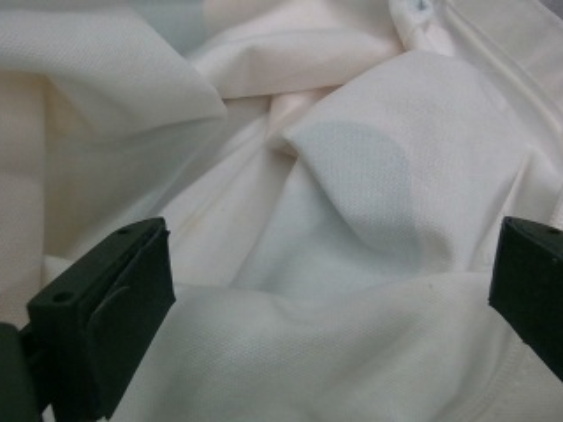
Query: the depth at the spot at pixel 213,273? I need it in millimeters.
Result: 164 mm
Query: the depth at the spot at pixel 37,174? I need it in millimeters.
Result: 133 mm
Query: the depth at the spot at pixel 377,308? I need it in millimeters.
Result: 114 mm
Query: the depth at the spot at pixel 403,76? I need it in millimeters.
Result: 158 mm
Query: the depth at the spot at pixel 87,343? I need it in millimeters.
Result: 62 mm
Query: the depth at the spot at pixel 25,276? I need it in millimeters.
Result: 121 mm
